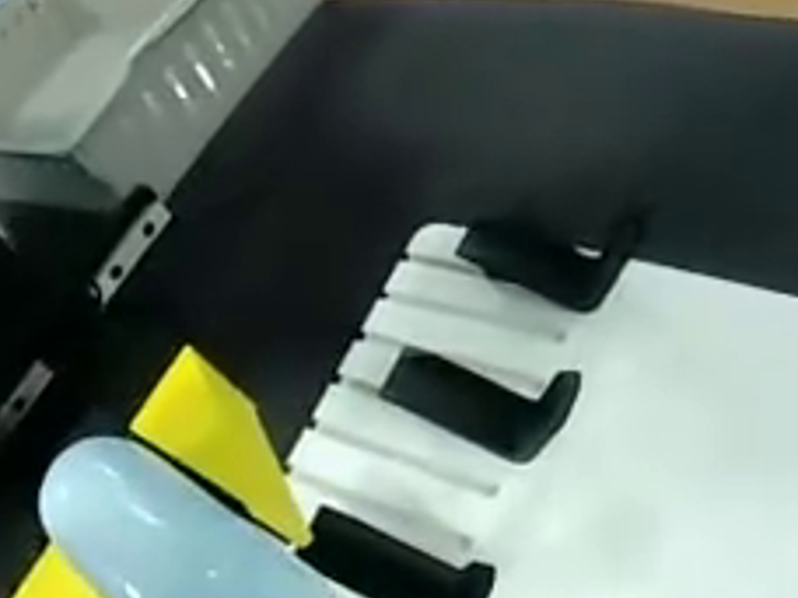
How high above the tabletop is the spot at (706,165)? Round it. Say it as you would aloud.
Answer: Zero centimetres.
